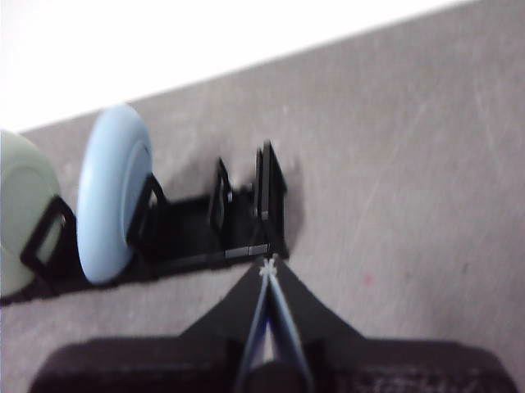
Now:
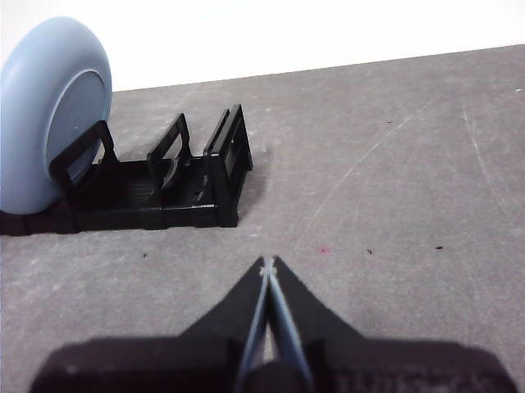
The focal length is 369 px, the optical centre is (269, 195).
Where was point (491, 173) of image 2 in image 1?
[507, 173]
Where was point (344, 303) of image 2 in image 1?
[394, 330]
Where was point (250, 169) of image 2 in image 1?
[286, 191]
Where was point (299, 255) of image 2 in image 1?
[348, 284]
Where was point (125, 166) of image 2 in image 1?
[177, 207]
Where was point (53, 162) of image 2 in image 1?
[128, 233]
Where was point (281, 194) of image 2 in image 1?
[320, 218]
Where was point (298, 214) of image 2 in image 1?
[339, 239]
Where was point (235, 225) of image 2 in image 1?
[287, 258]
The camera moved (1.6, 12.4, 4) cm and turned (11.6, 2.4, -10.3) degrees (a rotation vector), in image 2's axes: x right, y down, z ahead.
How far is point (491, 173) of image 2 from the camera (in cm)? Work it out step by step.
Same point in image 1: (507, 173)
Lens distortion: small
Corrected for the turn = (507, 173) rotated by (-11.6, -2.4, 10.3) degrees = (484, 289)
Parallax in y = 289 - 173 = 116 px
Pixels from centre = 289 - 195 = 94 px
Depth = (focal length * move down - pixels from centre * move ahead) / parallax = (369 * 12.4 - 94 * 4) / 116 = (4575.6 - 376) / 116 = 4199.6 / 116 = 36.2 cm
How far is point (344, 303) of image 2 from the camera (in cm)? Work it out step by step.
Same point in image 1: (394, 330)
Lens distortion: small
Corrected for the turn = (394, 330) rotated by (-11.6, -2.4, 10.3) degrees = (354, 442)
Parallax in y = 442 - 303 = 139 px
Pixels from centre = 442 - 195 = 247 px
Depth = (focal length * move down - pixels from centre * move ahead) / parallax = (369 * 12.4 - 247 * 4) / 139 = (4575.6 - 988) / 139 = 3587.6 / 139 = 25.8 cm
